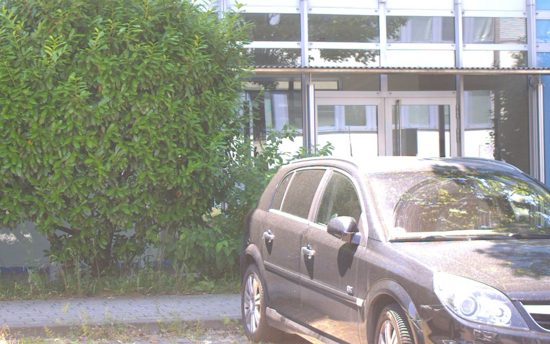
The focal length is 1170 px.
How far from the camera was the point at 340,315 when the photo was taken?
24.3 ft

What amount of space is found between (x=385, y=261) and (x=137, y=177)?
570 cm

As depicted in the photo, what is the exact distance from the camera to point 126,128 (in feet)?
38.3

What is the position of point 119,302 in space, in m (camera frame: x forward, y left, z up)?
(11.44, 1.53, -1.27)

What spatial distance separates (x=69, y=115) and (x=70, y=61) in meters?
0.54

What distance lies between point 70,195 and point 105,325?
2066mm

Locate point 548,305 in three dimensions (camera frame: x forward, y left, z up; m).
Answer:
(5.97, -1.39, -0.67)

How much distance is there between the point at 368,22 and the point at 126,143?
267 inches

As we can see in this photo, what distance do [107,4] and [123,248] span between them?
8.91ft

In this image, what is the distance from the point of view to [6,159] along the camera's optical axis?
453 inches

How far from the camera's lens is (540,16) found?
17.7 m

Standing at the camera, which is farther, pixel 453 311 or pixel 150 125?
pixel 150 125

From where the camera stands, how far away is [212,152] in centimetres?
1219

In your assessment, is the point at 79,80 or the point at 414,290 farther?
the point at 79,80

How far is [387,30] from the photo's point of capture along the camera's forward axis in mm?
18439

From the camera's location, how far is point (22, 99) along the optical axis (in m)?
11.3

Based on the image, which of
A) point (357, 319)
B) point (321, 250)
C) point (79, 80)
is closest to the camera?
point (357, 319)

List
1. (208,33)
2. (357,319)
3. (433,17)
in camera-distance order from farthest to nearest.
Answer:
(433,17), (208,33), (357,319)

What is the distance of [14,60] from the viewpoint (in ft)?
37.4

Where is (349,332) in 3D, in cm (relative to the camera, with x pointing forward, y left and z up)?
(731, -46, -99)

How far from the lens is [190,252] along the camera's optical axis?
1214 cm

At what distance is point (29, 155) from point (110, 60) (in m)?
1.23

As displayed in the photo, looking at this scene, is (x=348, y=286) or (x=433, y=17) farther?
(x=433, y=17)
